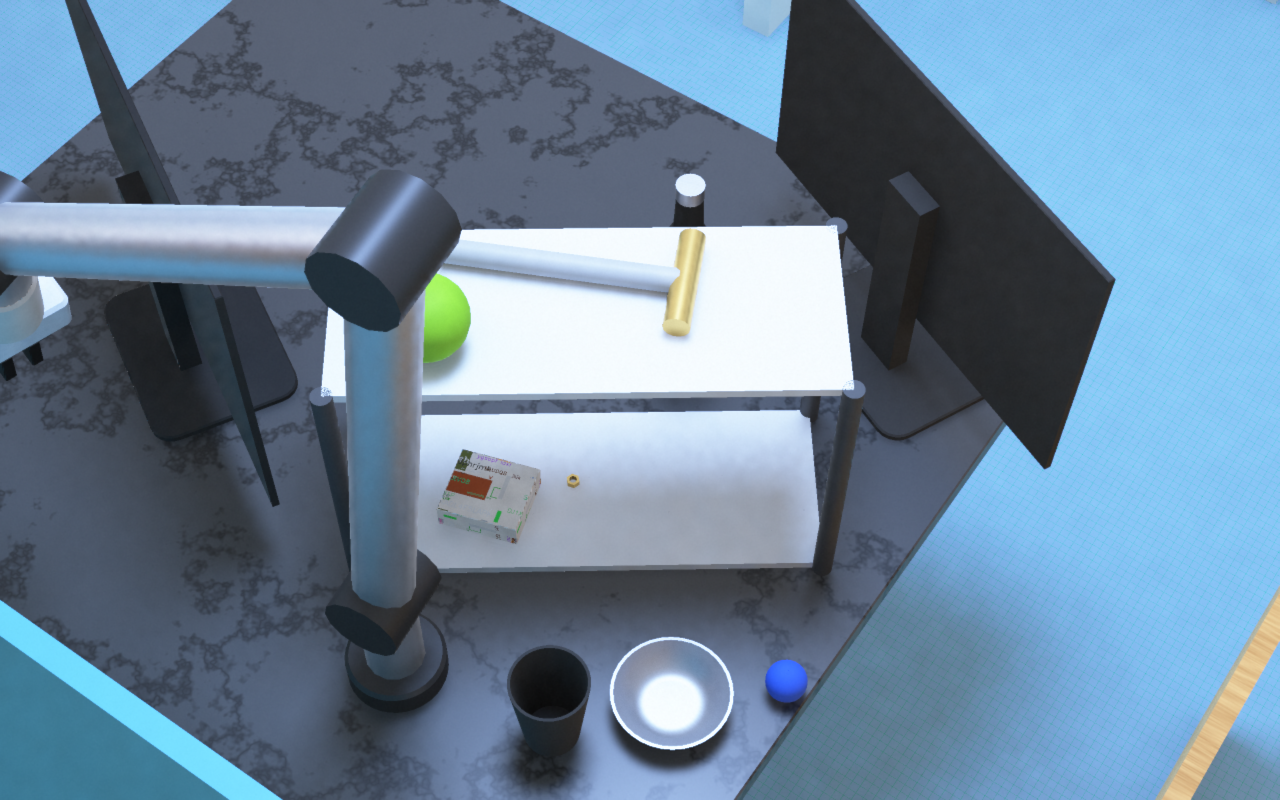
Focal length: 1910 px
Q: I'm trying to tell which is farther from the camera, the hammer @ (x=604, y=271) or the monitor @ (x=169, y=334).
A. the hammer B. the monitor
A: B
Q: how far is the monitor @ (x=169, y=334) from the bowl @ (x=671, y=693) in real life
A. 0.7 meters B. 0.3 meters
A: A
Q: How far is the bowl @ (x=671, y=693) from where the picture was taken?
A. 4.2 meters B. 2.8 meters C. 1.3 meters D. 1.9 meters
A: D
